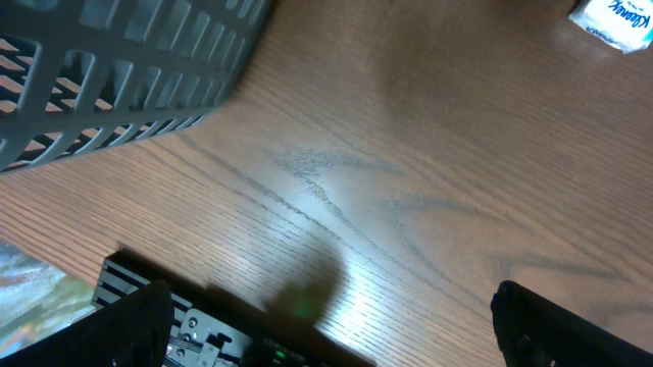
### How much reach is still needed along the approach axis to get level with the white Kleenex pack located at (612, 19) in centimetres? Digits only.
19.0

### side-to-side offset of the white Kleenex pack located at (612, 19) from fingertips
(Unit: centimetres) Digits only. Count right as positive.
20.0

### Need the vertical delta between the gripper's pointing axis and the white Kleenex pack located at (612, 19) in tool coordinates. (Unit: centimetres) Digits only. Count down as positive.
-7.5

